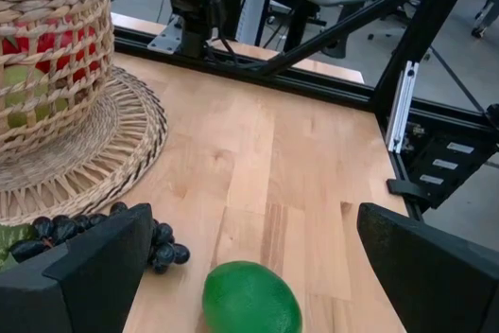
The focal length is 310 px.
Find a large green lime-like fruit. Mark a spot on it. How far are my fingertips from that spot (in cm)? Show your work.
Where the fingertips would meet: pixel (253, 219), depth ≈ 11.0 cm
Large green lime-like fruit: pixel (249, 301), depth ≈ 21.7 cm
Ahead = object depth − fingertip depth = 21.7 − 11.0 = 10.7 cm
Right of the fingertips ≈ 0.7 cm
Down from the fingertips ≈ 7.7 cm
Straight-line distance = √(ahead² + right² + down²) = √(10.7² + 0.7² + 7.7²) = 13.2 cm
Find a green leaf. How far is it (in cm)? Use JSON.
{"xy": [6, 235], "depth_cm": 23.3}
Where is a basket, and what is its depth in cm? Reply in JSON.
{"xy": [16, 47], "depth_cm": 23.0}
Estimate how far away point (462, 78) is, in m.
2.876
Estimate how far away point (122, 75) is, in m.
0.508
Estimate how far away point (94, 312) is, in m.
0.071
